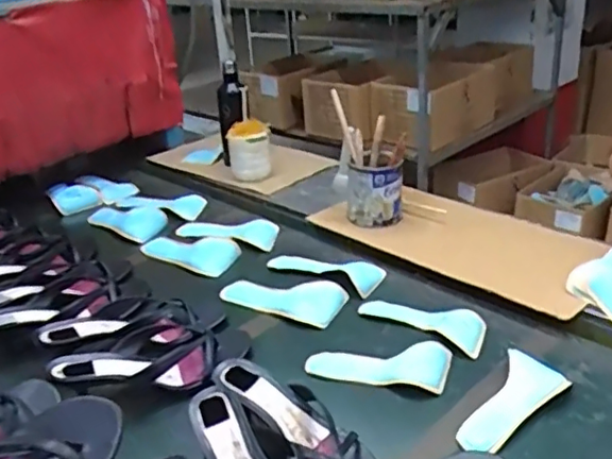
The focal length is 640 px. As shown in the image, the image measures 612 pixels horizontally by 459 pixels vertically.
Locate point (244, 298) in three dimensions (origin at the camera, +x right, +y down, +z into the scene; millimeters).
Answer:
(-98, 110, 1026)

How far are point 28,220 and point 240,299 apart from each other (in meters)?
0.62

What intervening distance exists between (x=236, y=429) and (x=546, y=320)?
48.1 centimetres

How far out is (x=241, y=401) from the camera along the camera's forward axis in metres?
0.74

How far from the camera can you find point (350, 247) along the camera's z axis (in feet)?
3.97

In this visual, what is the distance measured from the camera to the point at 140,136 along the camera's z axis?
1.69m

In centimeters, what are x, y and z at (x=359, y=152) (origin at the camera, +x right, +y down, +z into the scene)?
(10.4, -14.9, 123.2)

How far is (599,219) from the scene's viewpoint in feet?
8.85

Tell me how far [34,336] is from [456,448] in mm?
573

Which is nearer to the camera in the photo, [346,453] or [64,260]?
[346,453]

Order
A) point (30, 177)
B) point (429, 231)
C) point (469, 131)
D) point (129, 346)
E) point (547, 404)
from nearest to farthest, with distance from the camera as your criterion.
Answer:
point (547, 404)
point (129, 346)
point (429, 231)
point (30, 177)
point (469, 131)

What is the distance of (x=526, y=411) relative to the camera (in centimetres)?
74.5

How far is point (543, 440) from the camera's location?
0.72 m

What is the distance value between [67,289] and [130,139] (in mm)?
707

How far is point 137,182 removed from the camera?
170.6cm

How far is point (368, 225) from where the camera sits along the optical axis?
3.927ft

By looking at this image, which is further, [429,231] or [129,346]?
[429,231]

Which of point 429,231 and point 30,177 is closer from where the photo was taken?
point 429,231

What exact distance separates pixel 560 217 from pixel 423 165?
2.082 ft

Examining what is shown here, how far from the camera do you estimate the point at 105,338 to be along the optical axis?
889 millimetres

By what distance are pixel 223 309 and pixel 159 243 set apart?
0.33 metres

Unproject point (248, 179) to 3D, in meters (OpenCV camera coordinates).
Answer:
(-0.136, -0.119, 1.504)

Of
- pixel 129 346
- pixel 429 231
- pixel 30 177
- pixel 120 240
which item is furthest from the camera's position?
pixel 30 177
